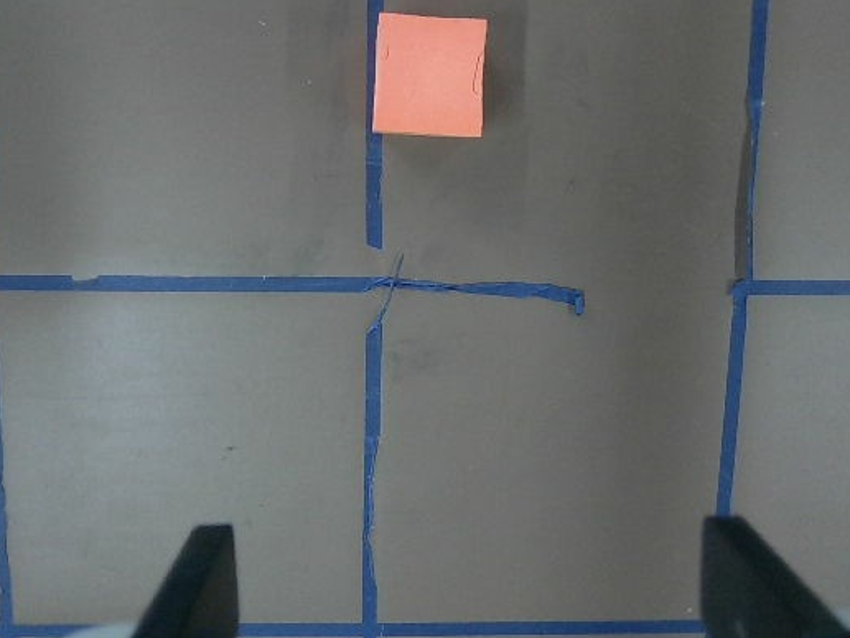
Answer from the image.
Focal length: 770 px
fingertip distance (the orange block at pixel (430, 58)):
0.312 metres
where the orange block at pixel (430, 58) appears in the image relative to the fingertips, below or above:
above
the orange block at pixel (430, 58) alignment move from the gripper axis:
left 0.001 metres; up 0.142 metres
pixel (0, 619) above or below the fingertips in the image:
below
